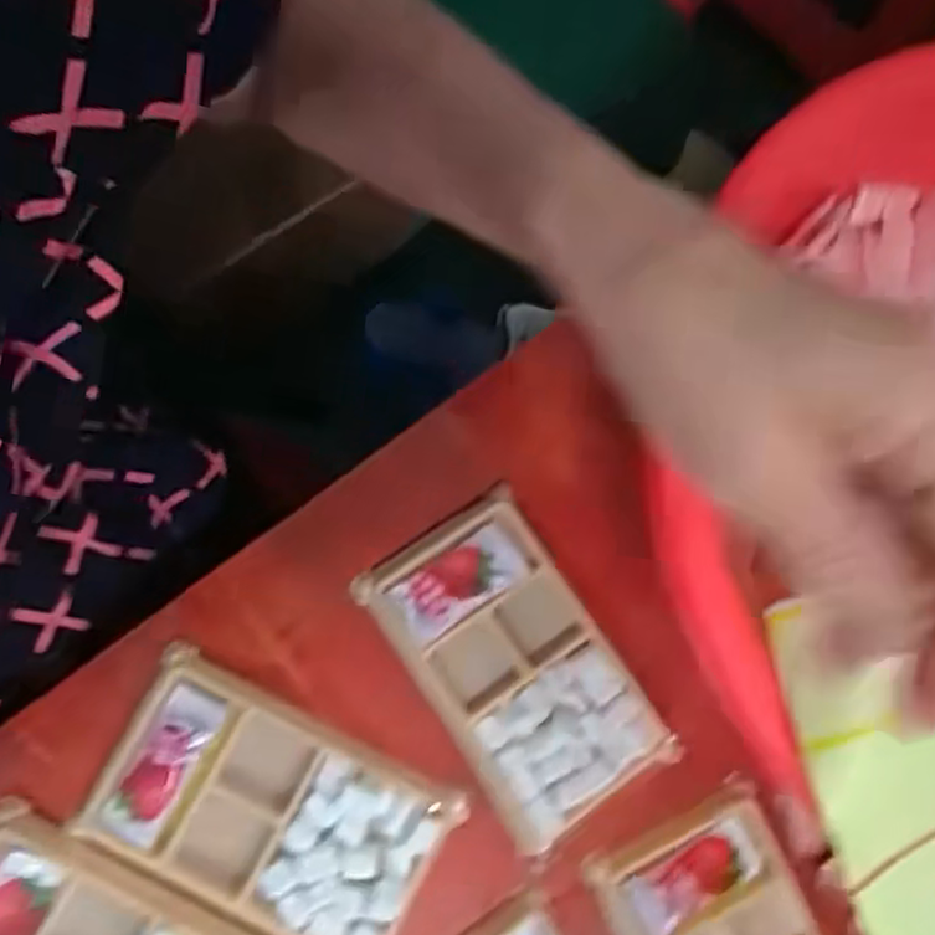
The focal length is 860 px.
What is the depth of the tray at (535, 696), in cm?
37.0
